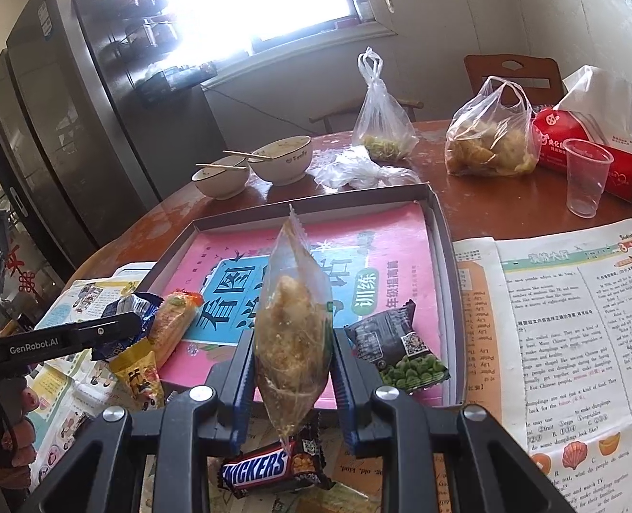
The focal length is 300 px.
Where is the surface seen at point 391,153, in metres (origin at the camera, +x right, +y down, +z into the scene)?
(0.120, -0.161, 0.435)

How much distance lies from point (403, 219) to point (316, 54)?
3.727 feet

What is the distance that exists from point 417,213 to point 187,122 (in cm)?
115.0

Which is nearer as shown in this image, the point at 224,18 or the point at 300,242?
the point at 300,242

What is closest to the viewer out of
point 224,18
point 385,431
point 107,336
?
point 385,431

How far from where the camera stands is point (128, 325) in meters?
0.187

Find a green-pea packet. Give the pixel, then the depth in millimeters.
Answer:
(399,348), 150 millimeters

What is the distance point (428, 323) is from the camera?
0.622ft

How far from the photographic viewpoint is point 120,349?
189 mm

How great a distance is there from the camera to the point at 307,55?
3.483 feet

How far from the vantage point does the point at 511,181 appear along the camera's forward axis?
317 mm

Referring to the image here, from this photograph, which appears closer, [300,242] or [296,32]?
[300,242]

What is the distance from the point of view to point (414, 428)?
2.51 inches

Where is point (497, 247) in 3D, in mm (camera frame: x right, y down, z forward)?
(168, -9, 235)

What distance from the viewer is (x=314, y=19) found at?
101.3cm

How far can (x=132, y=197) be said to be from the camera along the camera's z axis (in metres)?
0.846

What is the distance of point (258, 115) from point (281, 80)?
0.206m

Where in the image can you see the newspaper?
[586,338]

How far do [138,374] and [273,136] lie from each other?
4.376 ft
